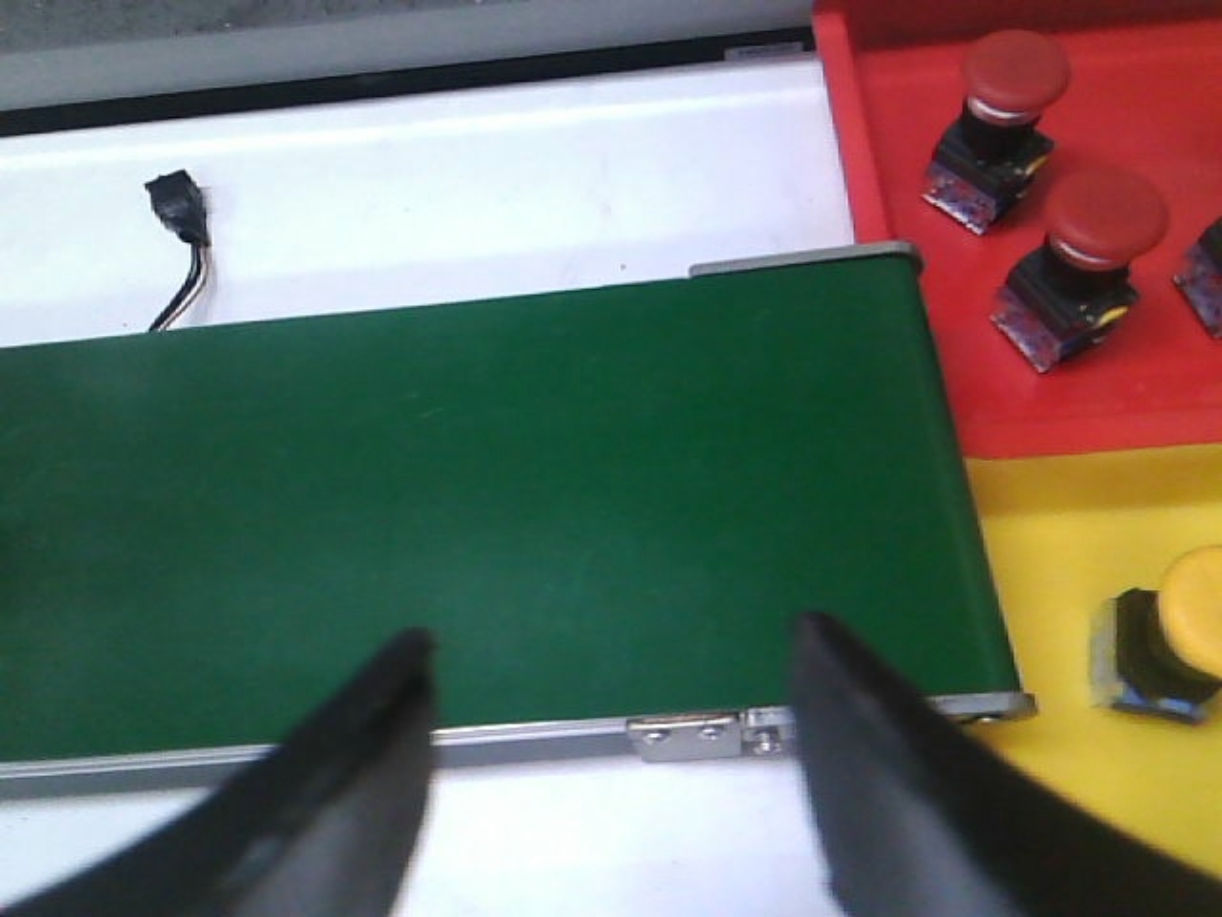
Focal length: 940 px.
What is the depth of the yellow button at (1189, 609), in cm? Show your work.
Real size ≈ 3.0 cm
Endpoints: (1189, 553), (1189, 663)
Apparent size = 663 - 553 = 110 px
Depth = focal length · real size / apparent size = 940 · 3.0 / 110 = 25.6 cm
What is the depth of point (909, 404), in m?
0.30
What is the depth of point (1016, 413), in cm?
36.6
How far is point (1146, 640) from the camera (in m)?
0.29
